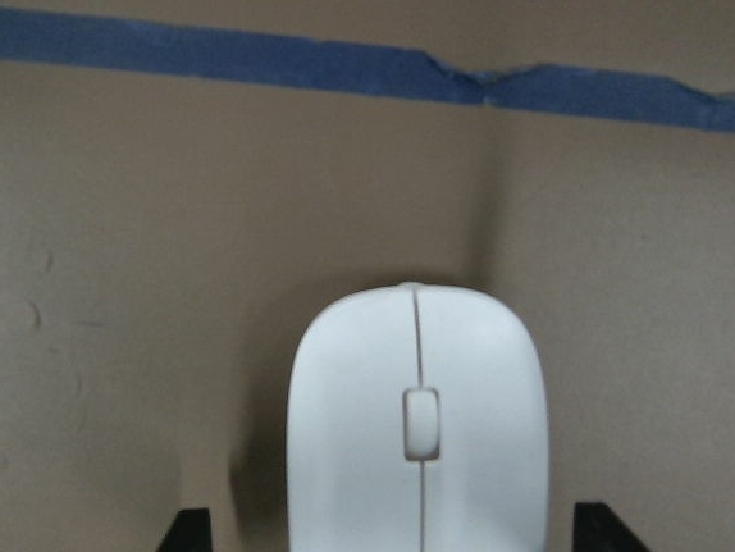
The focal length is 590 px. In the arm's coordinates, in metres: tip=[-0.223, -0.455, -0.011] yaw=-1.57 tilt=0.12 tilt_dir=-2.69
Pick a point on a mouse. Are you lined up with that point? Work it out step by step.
Mouse: pixel (416, 445)
Spot straight below the gripper: (388, 520)
Gap right in the image ≈ 0.003 m
Gap up in the image ≈ 0.034 m
Image right, in the arm's axes = (cos(yaw), sin(yaw)) = (cos(-1.57), sin(-1.57)) = (0.001, -1.000)
Image up, in the arm's axes = (-sin(yaw), cos(yaw)) = (1.000, 0.001)
Move = gap right × image right + gap up × image up = 0.003 × (0.001, -1.000) + 0.034 × (1.000, 0.001) = (0.034, -0.003) m
Target = tip + move = (-0.223, -0.455) + (0.034, -0.003) = (-0.189, -0.458) m
Distance to move = √(0.034² + (-0.003)²) = 0.034 m
Lined up (within 0.02 m)? 0.034 ≥ 0.02, so no
